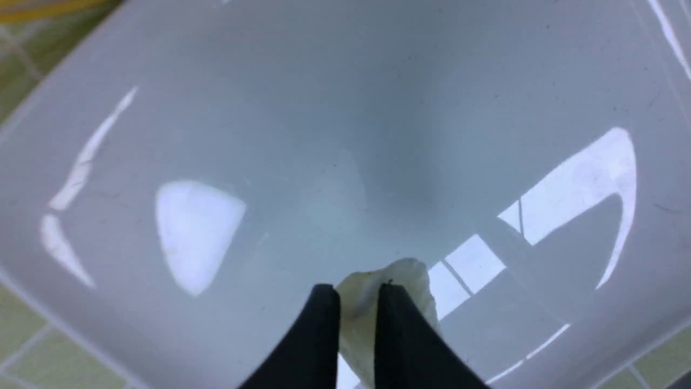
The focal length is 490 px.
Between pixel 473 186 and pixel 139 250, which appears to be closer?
pixel 139 250

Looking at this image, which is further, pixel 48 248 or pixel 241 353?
pixel 241 353

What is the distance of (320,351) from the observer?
85 mm

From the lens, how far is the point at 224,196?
16.8cm

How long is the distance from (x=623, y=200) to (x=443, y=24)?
0.107m

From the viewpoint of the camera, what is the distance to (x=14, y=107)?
0.499 ft

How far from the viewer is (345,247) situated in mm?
184

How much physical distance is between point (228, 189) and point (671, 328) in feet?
0.675

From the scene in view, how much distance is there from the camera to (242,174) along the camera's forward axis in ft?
0.549

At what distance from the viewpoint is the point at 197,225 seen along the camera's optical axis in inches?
6.66

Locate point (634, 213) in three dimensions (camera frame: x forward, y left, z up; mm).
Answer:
(205, -120, -5)

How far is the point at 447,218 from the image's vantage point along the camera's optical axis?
7.47 inches

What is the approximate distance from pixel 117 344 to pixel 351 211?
9.4cm

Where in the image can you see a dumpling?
(405,276)

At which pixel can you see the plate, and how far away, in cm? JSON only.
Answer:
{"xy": [323, 135], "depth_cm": 17.0}

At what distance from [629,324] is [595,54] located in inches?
4.82

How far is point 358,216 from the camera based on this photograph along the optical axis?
0.181 m

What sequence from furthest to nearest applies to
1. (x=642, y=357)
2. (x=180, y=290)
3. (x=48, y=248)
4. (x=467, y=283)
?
(x=642, y=357)
(x=467, y=283)
(x=180, y=290)
(x=48, y=248)

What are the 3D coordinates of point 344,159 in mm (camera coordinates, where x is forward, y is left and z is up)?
(174, 1, 15)
